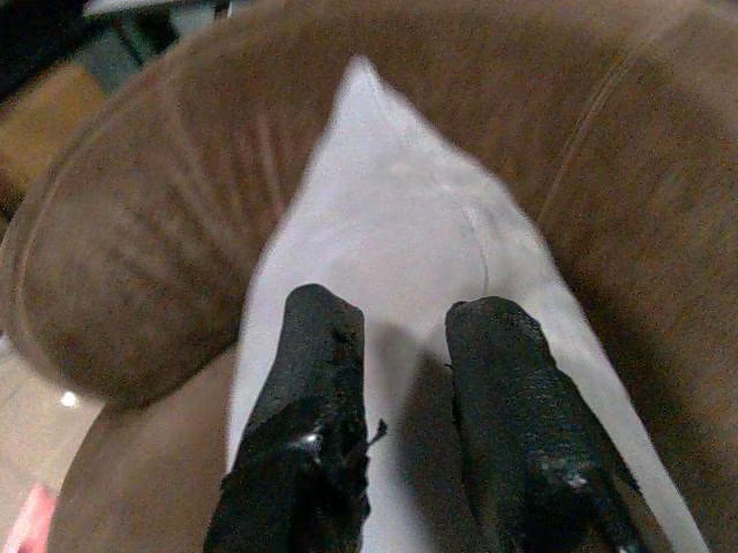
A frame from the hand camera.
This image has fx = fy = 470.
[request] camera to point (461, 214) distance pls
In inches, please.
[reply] Roughly 6.1 inches
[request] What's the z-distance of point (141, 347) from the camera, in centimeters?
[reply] Roughly 60.5 centimeters
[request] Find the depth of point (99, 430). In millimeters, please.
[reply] Roughly 650 millimeters
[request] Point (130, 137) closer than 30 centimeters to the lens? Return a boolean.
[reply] False
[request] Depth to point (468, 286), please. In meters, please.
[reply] Roughly 0.130 meters
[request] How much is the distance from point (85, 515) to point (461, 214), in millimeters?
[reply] Roughly 623 millimeters
